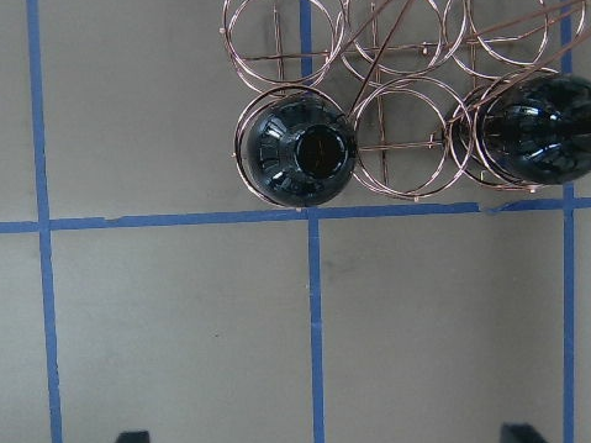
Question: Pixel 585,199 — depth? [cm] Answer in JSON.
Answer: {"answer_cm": 53.5}

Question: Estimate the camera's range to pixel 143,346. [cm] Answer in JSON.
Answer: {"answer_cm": 52.4}

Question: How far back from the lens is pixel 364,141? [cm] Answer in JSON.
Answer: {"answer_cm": 52.1}

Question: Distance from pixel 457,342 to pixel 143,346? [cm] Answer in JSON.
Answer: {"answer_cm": 29.2}

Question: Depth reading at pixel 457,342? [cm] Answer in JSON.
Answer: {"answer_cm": 53.7}

